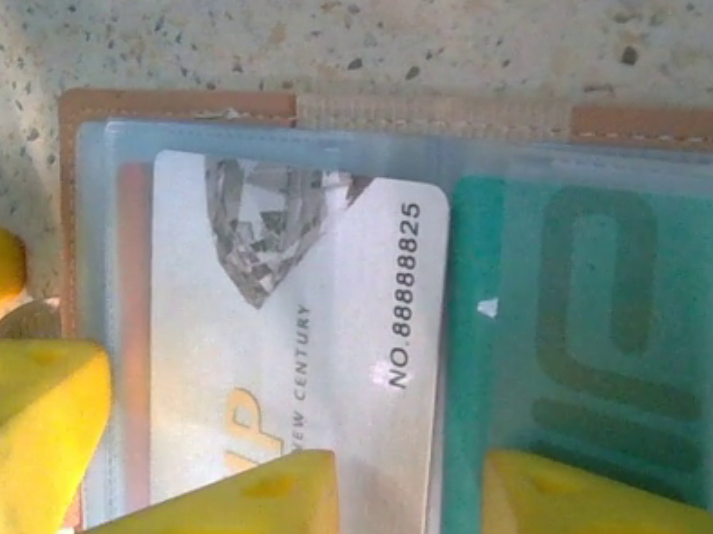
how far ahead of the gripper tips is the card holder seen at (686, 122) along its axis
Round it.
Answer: around 1 cm
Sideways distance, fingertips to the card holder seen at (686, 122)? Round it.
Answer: right 3 cm
